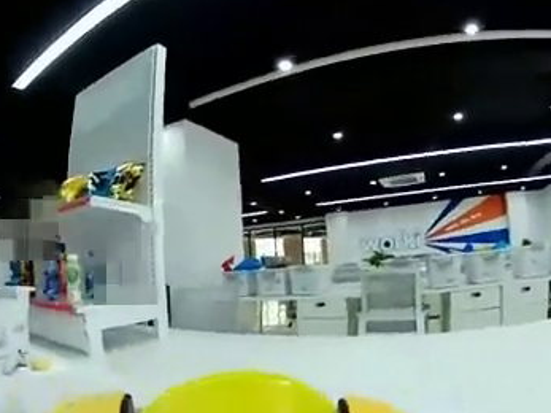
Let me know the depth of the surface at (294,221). Close to 560.8 cm.
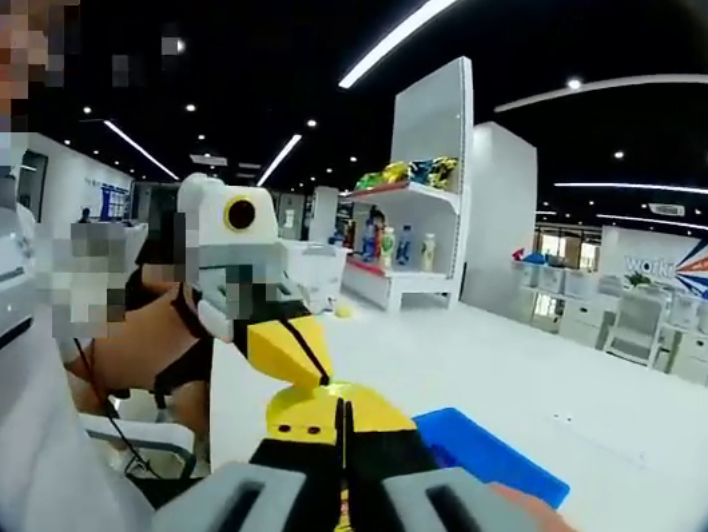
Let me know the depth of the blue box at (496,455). Close to 25.9 cm.
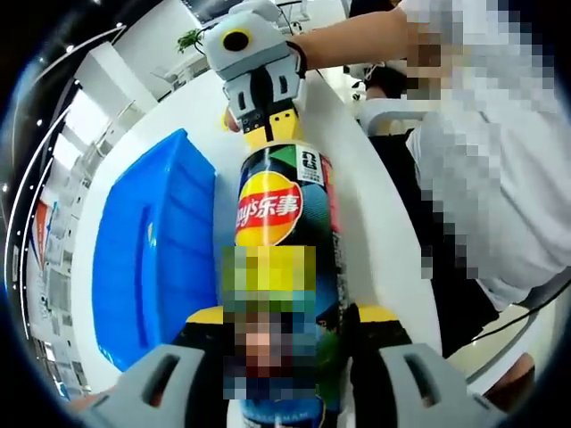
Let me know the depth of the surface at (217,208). Close to 18.9 cm.
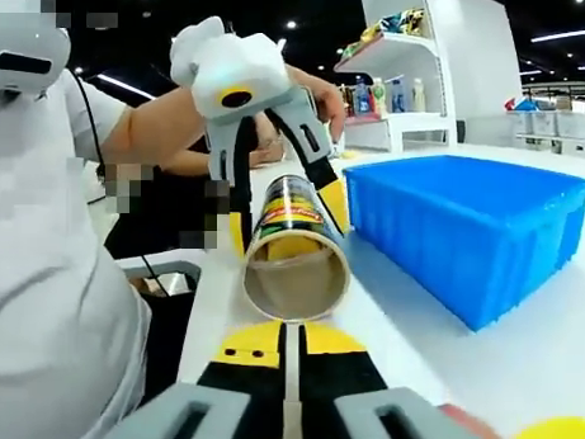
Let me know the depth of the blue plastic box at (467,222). Close to 12.1 cm.
